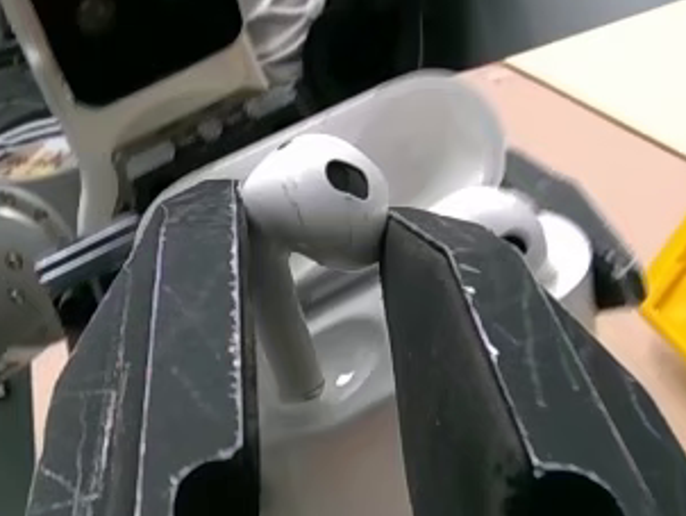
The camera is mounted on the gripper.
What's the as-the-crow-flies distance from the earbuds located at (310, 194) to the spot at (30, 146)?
Roughly 18.8 centimeters in a straight line.

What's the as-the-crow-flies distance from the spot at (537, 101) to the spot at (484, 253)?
Roughly 60.4 centimeters in a straight line.

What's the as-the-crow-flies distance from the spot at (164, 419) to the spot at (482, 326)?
Roughly 2.6 centimeters in a straight line.

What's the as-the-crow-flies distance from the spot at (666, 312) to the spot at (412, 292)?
Roughly 31.1 centimeters in a straight line.

